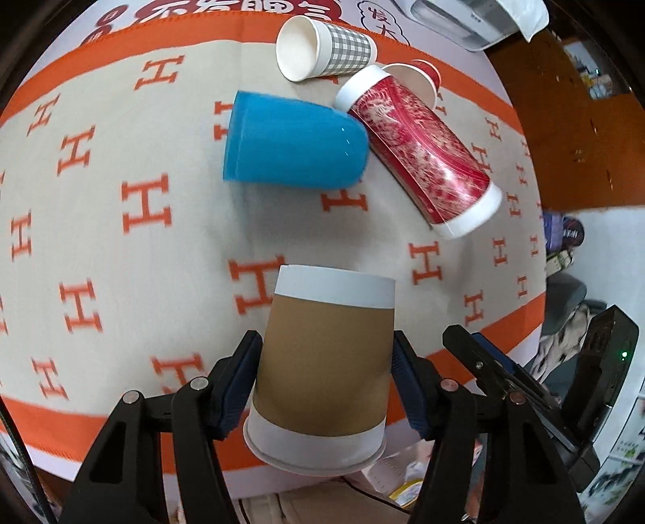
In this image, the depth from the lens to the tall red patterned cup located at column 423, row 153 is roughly 0.186 m.
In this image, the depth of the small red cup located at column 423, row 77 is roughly 0.183 m.
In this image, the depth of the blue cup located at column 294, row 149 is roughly 0.155 m.
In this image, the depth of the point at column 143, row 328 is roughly 0.171 m.
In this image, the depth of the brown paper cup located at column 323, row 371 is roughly 0.090 m.
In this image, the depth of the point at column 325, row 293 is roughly 0.097 m.
